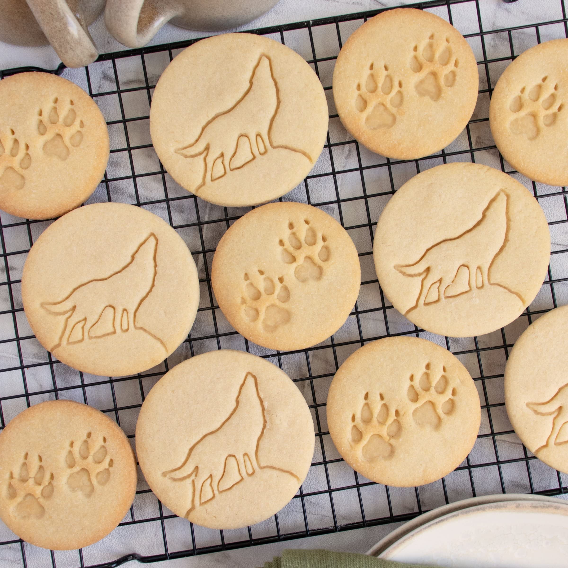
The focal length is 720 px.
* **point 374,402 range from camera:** 32.4cm
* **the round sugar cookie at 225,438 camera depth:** 32.1cm
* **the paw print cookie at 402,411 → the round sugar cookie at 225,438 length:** 8.0cm
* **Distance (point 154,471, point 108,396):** 4.4cm
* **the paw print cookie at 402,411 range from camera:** 32.3cm
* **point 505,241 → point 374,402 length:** 9.4cm
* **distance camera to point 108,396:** 34.1cm
